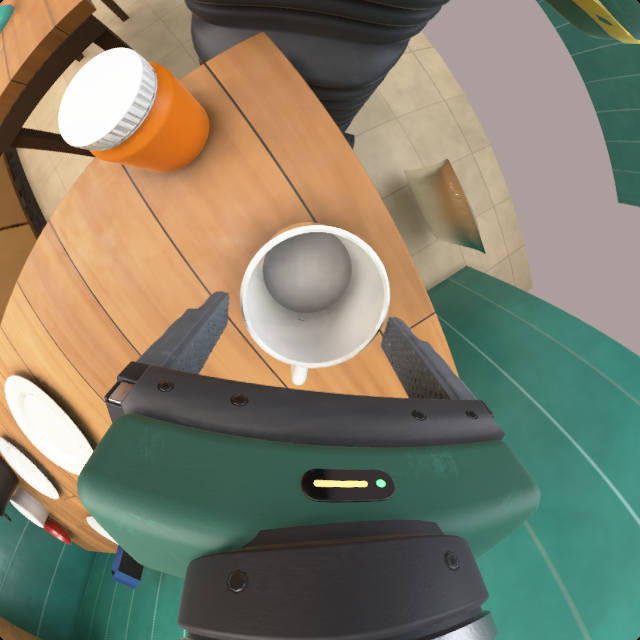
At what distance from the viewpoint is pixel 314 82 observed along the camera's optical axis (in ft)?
0.83

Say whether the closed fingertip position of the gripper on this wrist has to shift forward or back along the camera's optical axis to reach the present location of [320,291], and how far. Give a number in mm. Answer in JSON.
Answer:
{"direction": "forward", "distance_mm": 87}

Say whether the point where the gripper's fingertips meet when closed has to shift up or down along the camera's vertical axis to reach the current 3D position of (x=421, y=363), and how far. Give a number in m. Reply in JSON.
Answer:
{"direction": "down", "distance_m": 0.022}

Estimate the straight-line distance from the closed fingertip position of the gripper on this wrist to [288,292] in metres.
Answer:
0.09

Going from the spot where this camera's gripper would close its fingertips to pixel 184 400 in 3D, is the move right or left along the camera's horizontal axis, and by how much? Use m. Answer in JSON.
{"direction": "left", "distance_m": 0.026}

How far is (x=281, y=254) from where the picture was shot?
25.3cm

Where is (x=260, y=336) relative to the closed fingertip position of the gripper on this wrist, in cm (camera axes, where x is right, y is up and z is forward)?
(-3.3, -1.1, 0.0)

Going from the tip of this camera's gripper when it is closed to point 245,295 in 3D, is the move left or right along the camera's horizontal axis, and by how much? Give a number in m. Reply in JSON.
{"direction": "left", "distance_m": 0.040}

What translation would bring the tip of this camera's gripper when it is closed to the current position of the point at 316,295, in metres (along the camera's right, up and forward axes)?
(0.004, 0.025, 0.088)

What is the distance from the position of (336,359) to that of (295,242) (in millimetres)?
121

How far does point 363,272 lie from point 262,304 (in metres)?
0.09

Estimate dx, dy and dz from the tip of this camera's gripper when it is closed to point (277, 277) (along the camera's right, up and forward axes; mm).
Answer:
(-34, 42, 76)

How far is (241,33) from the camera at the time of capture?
0.629 ft

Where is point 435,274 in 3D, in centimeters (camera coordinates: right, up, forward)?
(57.0, 22.4, 124.5)

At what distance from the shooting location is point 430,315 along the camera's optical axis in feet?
1.00

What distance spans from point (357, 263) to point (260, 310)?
0.309 feet

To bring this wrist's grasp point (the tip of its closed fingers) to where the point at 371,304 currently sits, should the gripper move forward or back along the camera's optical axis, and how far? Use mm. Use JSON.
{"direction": "forward", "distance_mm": 20}

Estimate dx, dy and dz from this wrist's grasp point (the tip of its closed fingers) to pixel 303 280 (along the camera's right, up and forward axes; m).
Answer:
(-0.008, 0.039, 0.080)

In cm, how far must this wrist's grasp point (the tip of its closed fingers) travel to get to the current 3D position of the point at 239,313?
12.1

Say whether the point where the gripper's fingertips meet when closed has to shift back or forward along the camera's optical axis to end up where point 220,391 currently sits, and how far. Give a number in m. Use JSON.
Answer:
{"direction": "back", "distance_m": 0.119}
